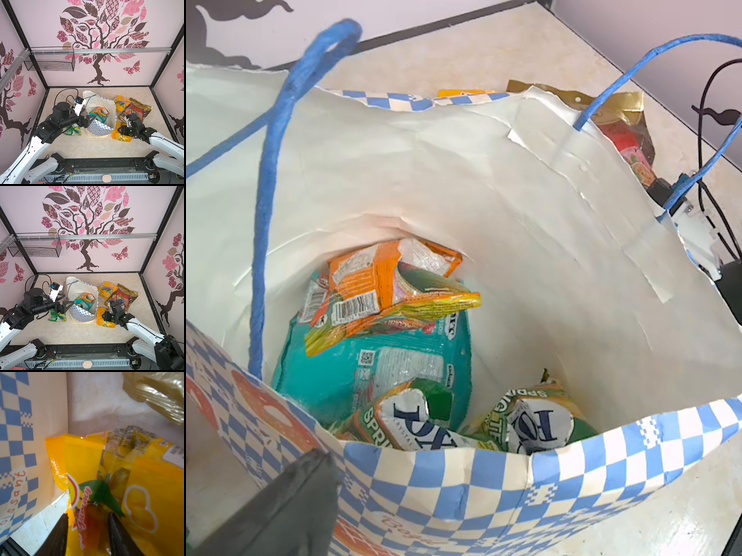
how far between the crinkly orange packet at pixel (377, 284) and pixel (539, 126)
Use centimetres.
17 cm
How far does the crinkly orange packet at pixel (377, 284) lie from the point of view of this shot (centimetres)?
37 cm
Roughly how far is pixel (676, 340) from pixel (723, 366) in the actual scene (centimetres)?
4 cm
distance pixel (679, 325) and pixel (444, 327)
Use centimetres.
21 cm
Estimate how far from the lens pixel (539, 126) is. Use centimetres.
30 cm
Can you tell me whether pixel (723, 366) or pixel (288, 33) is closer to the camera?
Pixel (723, 366)
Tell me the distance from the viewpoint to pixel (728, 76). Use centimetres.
65 cm
